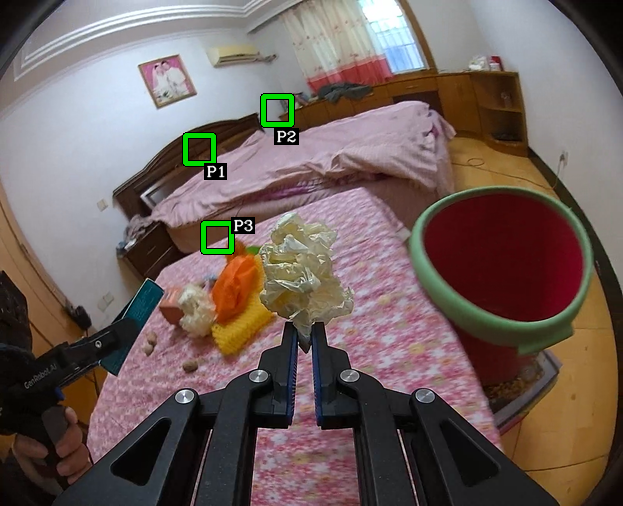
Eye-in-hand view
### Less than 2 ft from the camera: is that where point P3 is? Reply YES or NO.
NO

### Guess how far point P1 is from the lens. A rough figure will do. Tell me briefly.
7 ft.

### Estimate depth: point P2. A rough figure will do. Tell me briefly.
Its depth is about 10 ft.

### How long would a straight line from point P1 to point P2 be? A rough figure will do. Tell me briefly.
Approximately 5 ft.

